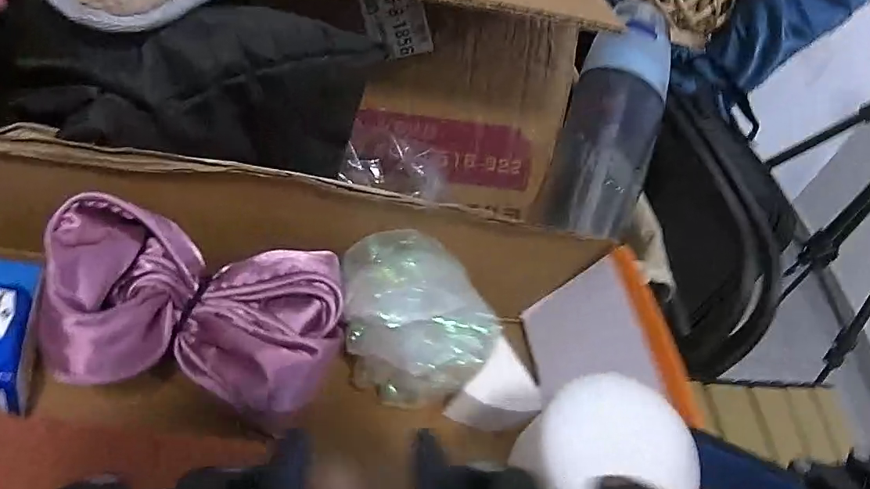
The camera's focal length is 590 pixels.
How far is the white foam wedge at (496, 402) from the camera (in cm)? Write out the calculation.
Physical size ≈ 3.3 cm
Endpoints: (476, 428), (525, 367)
Apparent size = √((525 − 476)² + (428 − 367)²) = 78 px
Depth = focal length × physical size / apparent size = 590 × 3.3 / 78 = 25.0 cm
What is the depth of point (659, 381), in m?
0.213
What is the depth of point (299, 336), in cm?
18.4
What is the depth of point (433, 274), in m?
0.214
